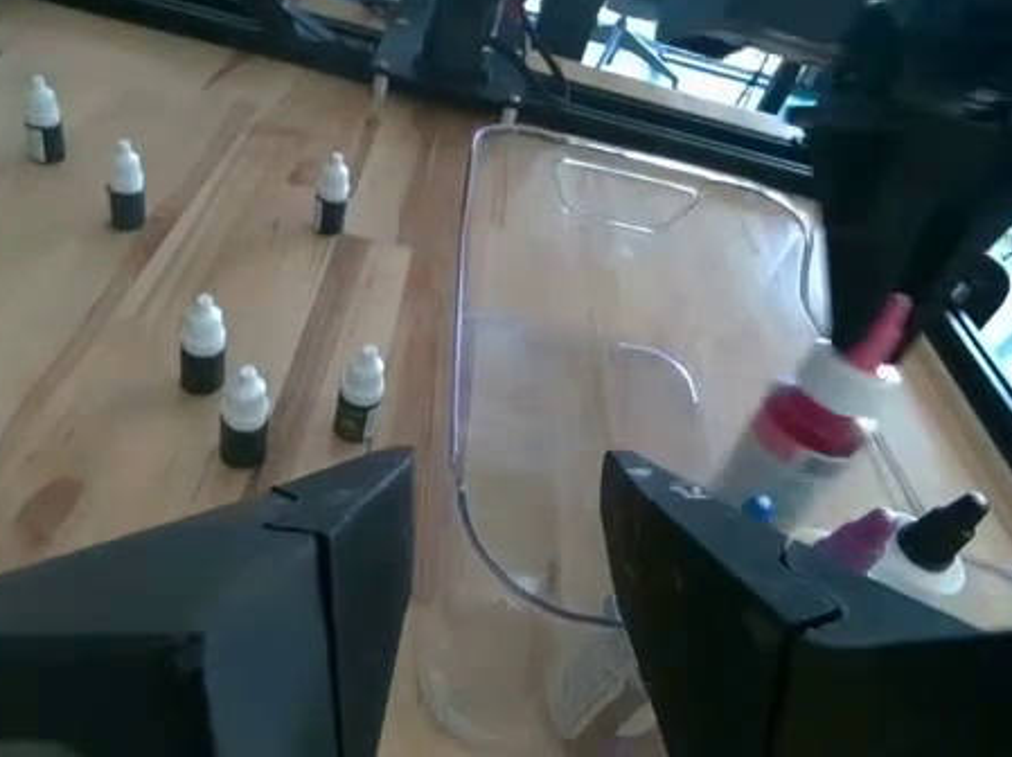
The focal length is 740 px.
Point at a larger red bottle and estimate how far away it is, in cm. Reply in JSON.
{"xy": [812, 420], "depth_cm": 23.5}
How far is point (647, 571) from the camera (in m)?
0.087
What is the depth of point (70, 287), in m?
0.354
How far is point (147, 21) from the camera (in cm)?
58.3
